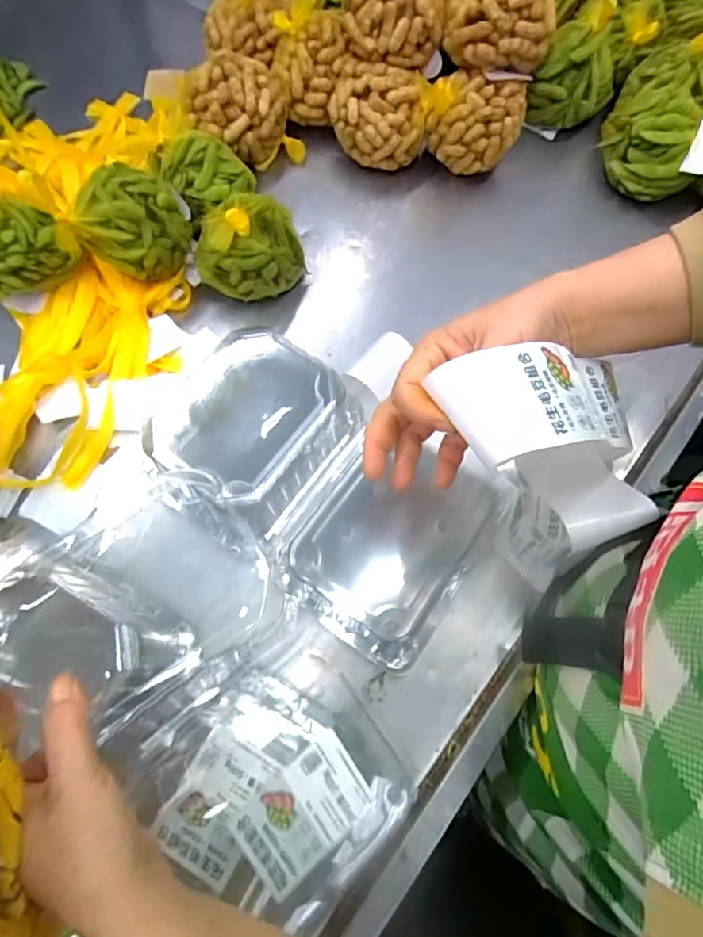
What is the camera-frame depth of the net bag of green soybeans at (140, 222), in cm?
51.9
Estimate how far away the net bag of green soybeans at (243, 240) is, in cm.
53.3
